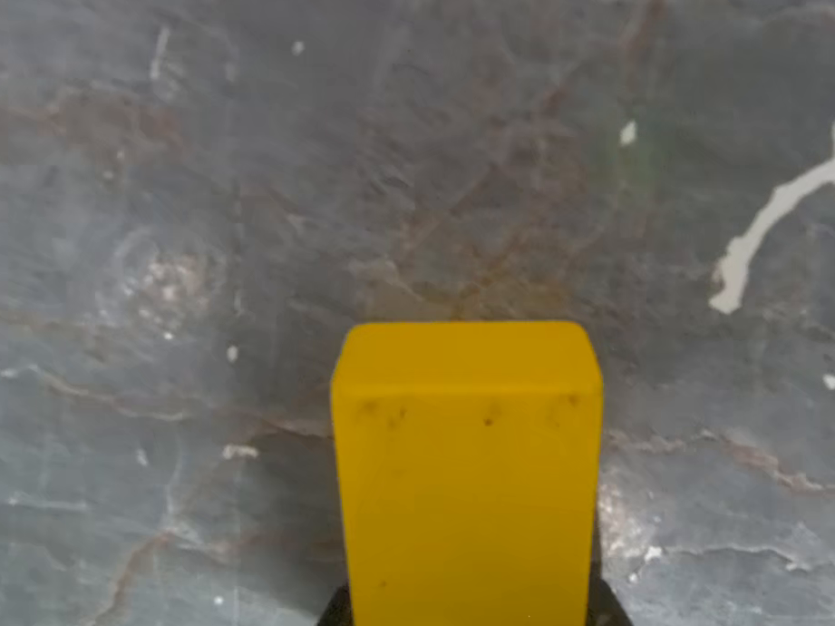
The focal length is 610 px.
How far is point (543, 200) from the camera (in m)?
0.072
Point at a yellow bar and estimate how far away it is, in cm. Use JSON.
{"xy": [464, 476], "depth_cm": 6.6}
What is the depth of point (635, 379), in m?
0.080
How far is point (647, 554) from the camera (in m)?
0.091
